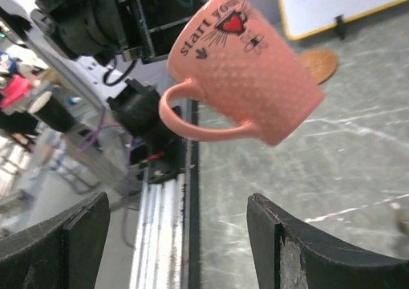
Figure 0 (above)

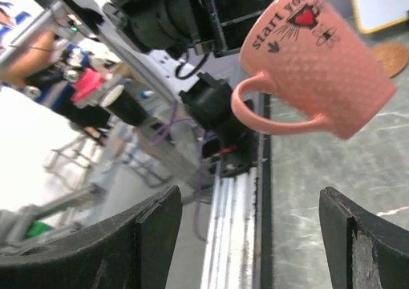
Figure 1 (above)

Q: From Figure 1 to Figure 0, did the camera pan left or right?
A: right
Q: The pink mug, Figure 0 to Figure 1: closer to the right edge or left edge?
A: right edge
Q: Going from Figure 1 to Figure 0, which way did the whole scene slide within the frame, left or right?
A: left
